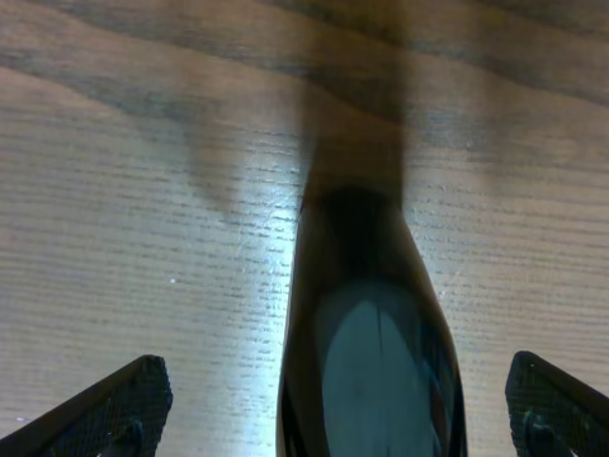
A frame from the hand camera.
Along the camera's viewing axis, pixel (333, 59) is 4.4 in out.
The segment joining pixel (333, 59) and pixel (102, 258) has a length of 3.9 in.
Pixel (84, 52) sits 4.4 in from the camera.
The range from the camera to pixel (308, 226) is 4.5 in.
Pixel (202, 145) has a depth from the camera of 4.8 in.
The camera sees pixel (102, 258) at a depth of 5.6 in.
